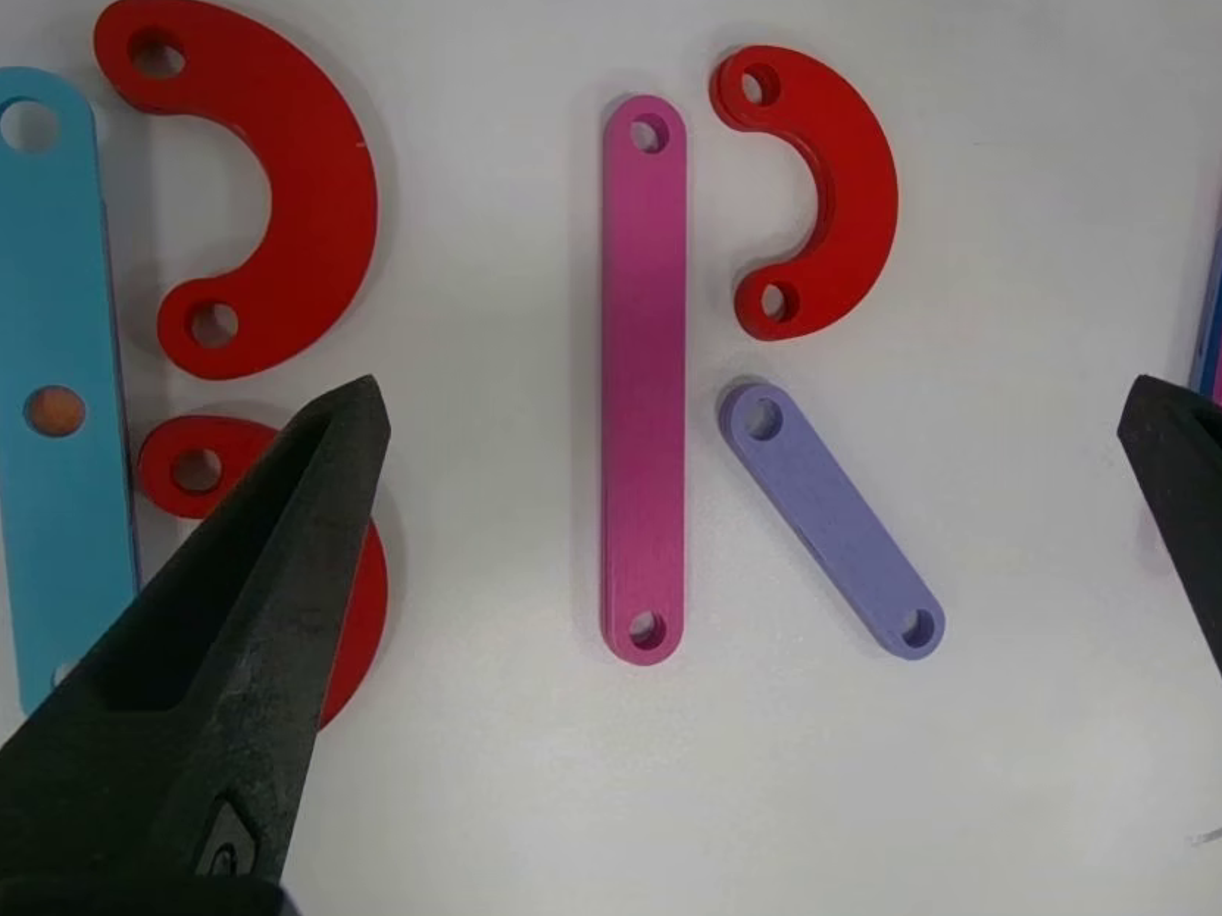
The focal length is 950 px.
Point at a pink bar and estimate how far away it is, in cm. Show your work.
Position in the image: (641, 221)
Endpoints: (644, 96), (644, 663)
Size in pixels = 663 − 96 = 567 px
True size ≈ 12.9 cm
Distance from the camera = focal length × true size ÷ size in pixels = 950 × 12.9 ÷ 567 = 21.6 cm
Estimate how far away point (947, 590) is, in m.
0.258
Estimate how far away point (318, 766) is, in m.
0.203
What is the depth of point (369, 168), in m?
0.192
